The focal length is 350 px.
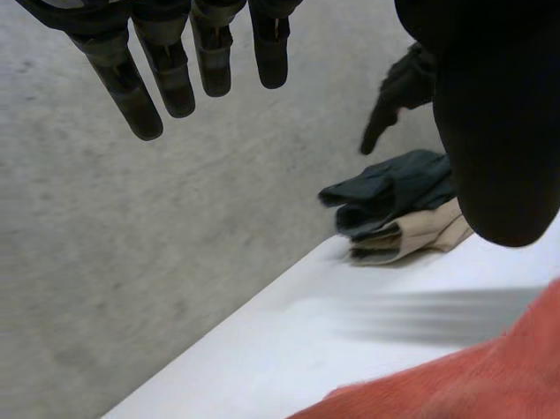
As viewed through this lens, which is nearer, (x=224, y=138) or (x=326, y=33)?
(x=224, y=138)

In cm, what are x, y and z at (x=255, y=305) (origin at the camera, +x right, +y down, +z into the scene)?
(-4.8, 19.2, 69.0)

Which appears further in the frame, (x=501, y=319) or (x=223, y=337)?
(x=223, y=337)

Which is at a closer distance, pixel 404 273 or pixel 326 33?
pixel 404 273

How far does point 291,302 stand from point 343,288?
0.108 meters

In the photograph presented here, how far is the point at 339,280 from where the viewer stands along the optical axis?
58.8 cm

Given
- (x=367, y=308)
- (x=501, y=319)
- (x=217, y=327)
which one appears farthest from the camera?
(x=217, y=327)

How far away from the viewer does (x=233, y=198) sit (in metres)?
0.779

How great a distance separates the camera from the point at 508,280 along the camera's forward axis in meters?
0.360

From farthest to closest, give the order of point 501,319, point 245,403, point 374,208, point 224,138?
1. point 224,138
2. point 374,208
3. point 245,403
4. point 501,319

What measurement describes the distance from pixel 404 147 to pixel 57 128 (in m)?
1.086

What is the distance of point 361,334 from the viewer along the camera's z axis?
0.397 meters

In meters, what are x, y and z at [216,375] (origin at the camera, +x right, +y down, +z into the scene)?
(-0.088, 0.231, 0.477)

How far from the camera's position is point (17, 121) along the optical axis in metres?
0.562

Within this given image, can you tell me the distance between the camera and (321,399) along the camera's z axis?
0.326 meters

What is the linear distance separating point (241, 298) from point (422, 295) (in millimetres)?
419

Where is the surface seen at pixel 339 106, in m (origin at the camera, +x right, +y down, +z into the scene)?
(0.187, -0.324, 1.088)

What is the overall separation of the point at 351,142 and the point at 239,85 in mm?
403

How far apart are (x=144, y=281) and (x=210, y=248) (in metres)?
0.147

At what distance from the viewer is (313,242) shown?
896 millimetres

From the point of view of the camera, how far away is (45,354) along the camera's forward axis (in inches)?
20.40

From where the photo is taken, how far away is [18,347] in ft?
1.644

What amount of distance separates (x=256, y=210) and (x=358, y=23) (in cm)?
88.6
